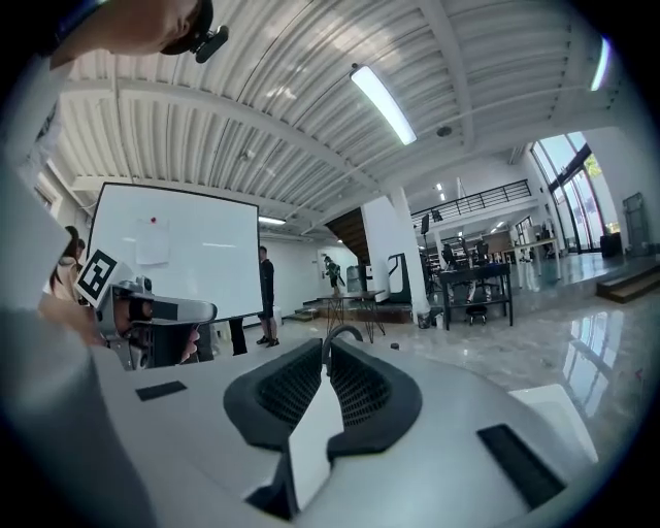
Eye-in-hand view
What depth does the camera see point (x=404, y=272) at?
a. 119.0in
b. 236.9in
a.
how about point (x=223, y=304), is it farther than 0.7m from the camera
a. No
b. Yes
b.
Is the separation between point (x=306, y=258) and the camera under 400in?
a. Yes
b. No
a.
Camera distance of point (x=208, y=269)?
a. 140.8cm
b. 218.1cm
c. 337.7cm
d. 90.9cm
d.
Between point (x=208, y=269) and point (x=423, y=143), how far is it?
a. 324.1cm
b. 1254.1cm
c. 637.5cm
a.
